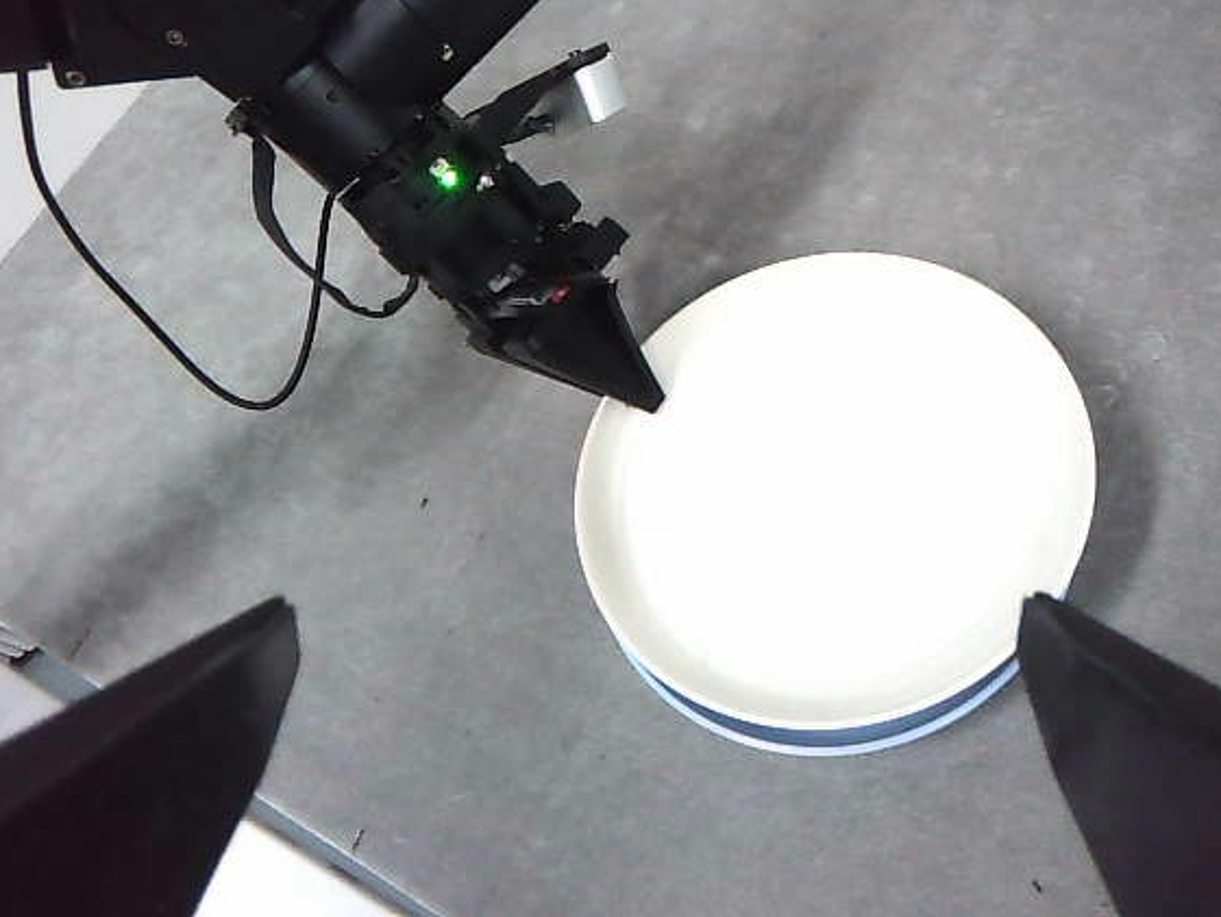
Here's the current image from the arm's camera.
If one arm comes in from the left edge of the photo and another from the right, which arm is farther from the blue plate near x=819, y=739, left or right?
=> Left.
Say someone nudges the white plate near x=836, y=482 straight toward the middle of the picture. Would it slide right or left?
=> Left.
